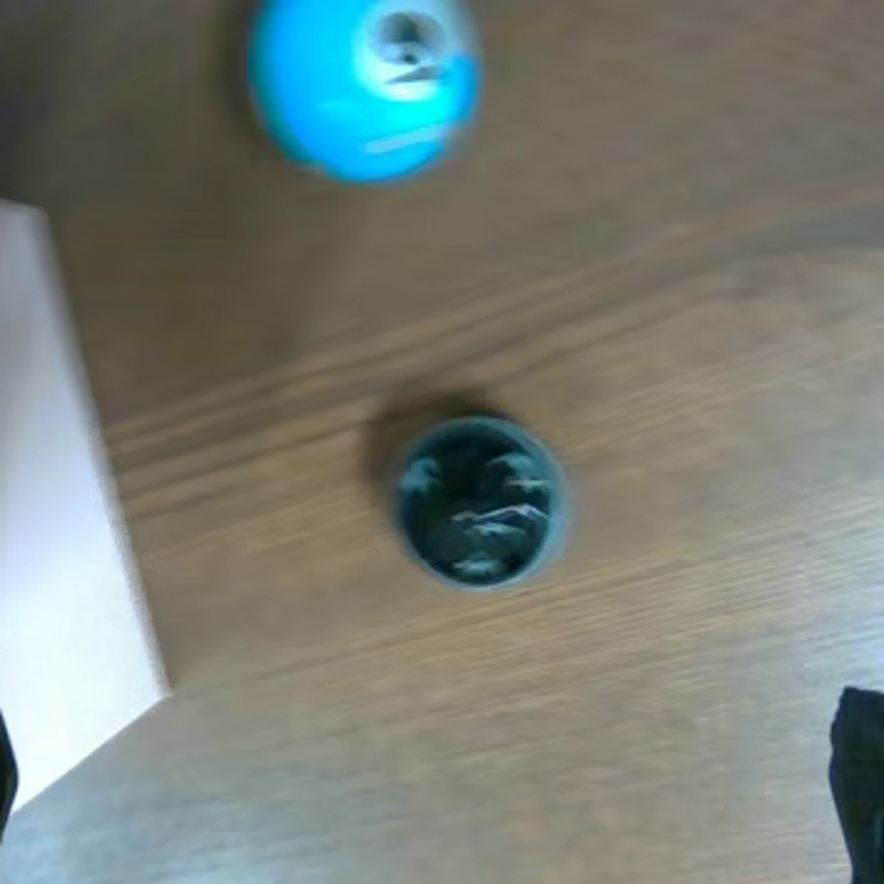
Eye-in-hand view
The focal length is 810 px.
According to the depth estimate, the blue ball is 8 inches from the camera.
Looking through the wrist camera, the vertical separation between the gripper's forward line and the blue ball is 3 inches up.
